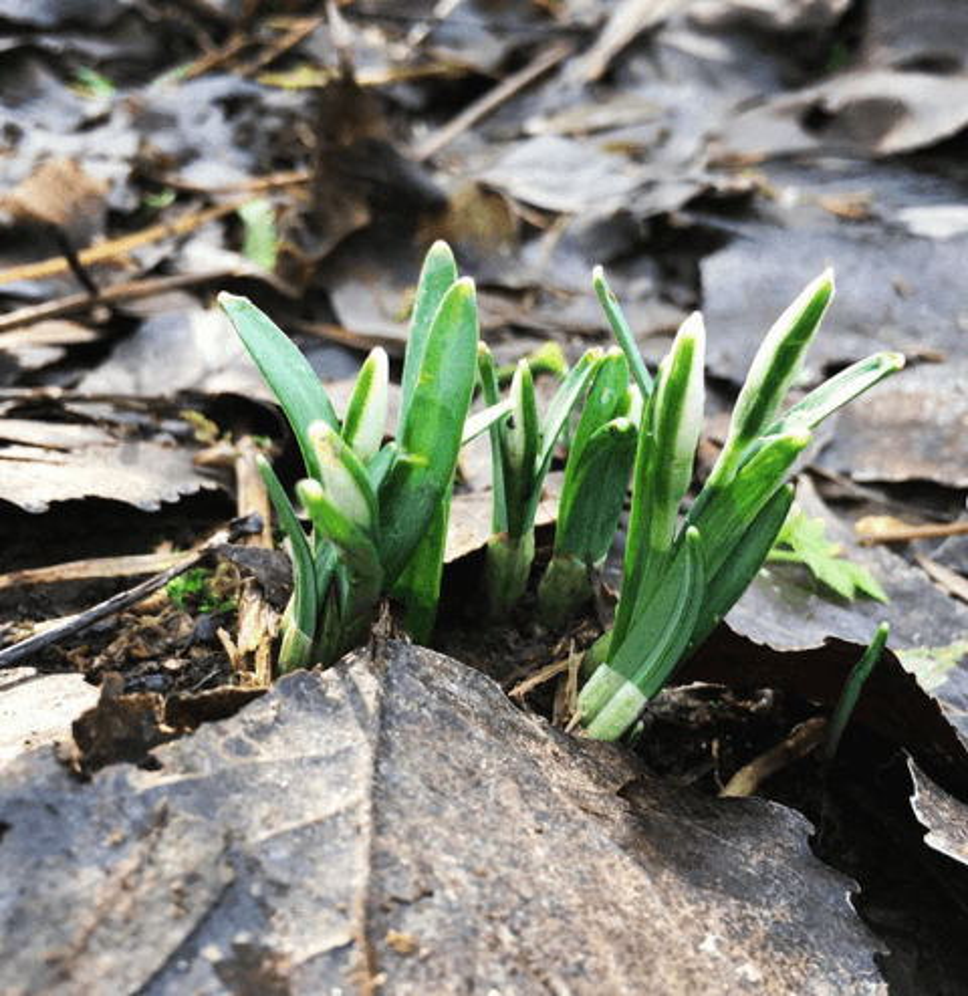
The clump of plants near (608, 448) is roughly 9.4cm across.
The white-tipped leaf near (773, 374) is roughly 0.6cm across.
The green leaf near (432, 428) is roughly 0.8cm across.
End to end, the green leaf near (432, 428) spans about 4.4cm.
